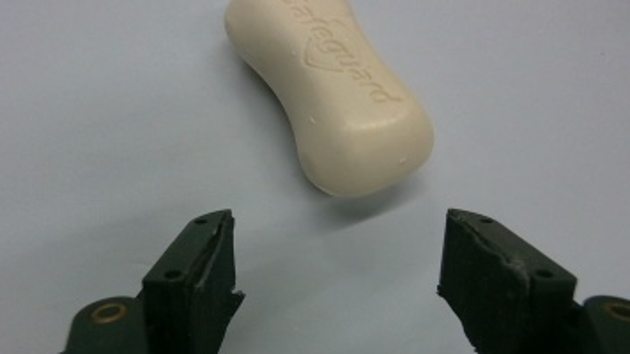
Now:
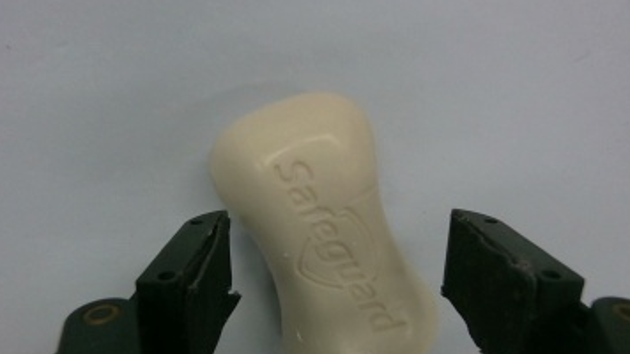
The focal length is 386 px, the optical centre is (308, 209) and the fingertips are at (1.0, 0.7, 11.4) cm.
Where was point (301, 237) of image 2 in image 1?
[304, 37]
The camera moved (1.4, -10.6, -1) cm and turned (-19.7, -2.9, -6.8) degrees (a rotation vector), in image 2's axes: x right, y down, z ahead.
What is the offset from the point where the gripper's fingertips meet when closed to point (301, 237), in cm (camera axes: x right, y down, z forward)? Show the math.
Match in image 1: (304, 37)
Lens distortion: small
With the camera's turn undone = (304, 37) rotated by (19.7, 2.9, 6.8) degrees = (360, -158)
Shift in y = -158 - 237 = -395 px
Pixels from centre = -158 - 209 = -367 px
Depth = (focal length * move down - pixels from centre * move ahead) / shift = (386 * (-10.6) - (-367) * (-1)) / (-395) = (-4091.6 - 367) / (-395) = -4458.6 / (-395) = 11.3 cm
Right of the camera = (x - centre x) * depth / focal length = (301 - 308) * 11.3 / 386 = -0.2 cm
Down from the camera = (y - centre y) * depth / focal length = (237 - 209) * 11.3 / 386 = 0.8 cm
From the fingertips = (right, down, depth) - fingertips = (-0.2, 0.8, 11.3) - (1.0, 0.7, 11.4) = (-1.2, 0.1, -0.1) cm
Between the fingers? yes
